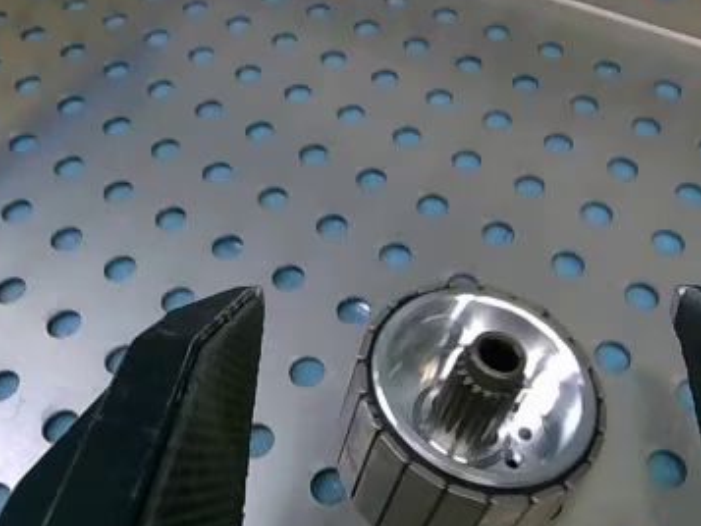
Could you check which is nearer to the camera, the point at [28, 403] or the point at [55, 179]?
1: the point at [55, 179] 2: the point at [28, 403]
2

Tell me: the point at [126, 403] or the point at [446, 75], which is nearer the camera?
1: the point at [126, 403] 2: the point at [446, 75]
1

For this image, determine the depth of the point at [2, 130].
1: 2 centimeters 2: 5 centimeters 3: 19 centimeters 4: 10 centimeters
3

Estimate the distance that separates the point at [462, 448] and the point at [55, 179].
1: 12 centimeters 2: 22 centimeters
1

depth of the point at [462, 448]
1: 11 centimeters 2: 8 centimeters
1

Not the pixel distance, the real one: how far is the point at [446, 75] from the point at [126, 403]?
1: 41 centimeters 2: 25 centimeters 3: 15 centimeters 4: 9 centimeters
3

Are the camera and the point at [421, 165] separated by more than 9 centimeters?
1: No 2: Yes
2

